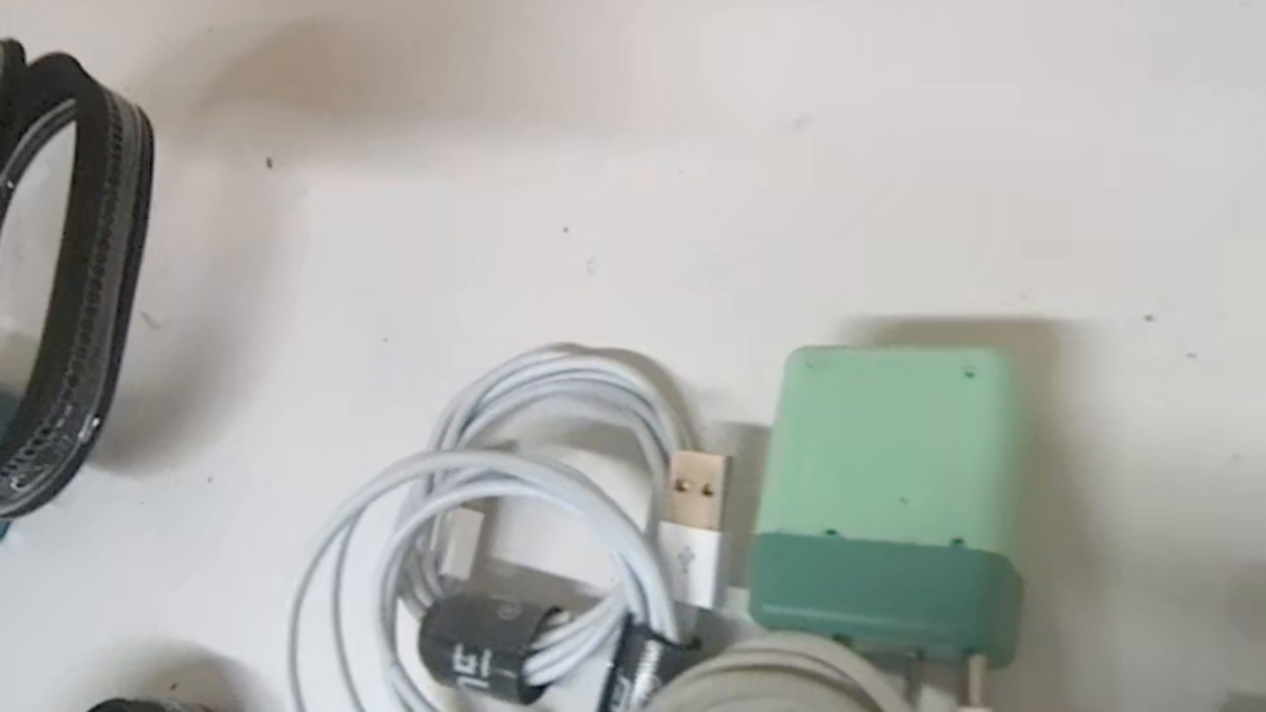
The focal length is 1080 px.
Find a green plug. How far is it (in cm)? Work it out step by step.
Pixel: (896, 485)
Edge pixels: (882, 656), (892, 347)
Apparent size = sqrt((892 - 882)**2 + (656 - 347)**2) = 309 px
Real size ~ 4.7 cm
Depth = focal length * real size / apparent size = 1080 * 4.7 / 309 = 16.4 cm
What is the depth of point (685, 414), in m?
0.22
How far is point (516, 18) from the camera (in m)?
0.28
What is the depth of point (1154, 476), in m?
0.18
